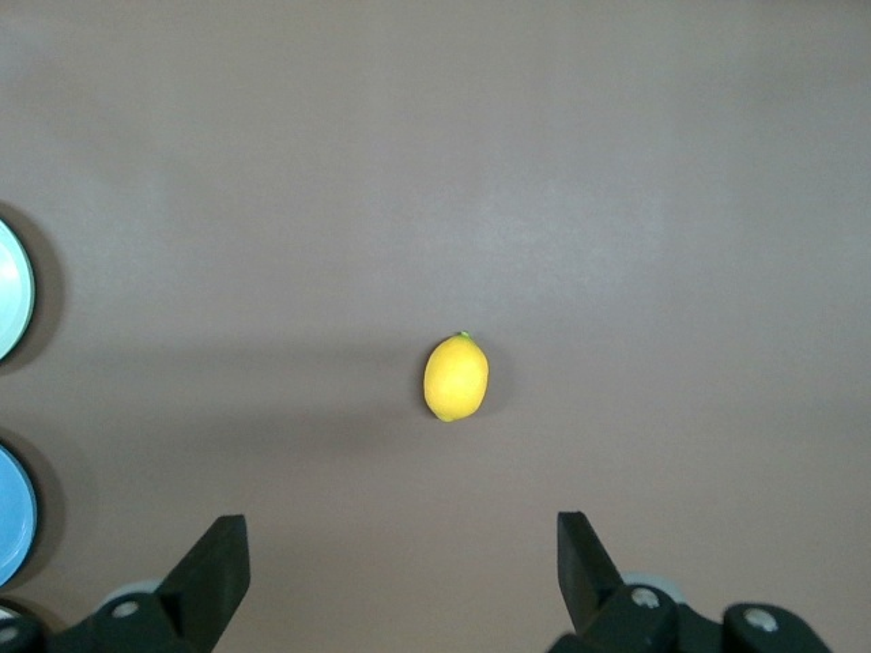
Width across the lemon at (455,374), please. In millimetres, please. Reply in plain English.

The span of the lemon at (455,374) from edge to edge is 62 mm.

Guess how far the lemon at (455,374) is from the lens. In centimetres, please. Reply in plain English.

From the viewpoint of this photo, the lemon at (455,374) is 51.5 cm away.

